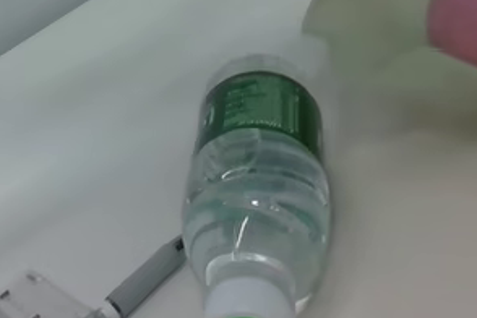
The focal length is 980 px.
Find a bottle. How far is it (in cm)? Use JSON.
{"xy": [255, 219], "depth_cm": 36.8}
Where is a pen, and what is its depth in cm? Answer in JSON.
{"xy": [143, 283], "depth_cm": 43.9}
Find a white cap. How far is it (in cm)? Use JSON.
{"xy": [249, 315], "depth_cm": 33.4}
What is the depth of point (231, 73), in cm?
46.5
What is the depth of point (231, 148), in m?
0.405
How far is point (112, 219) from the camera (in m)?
0.520
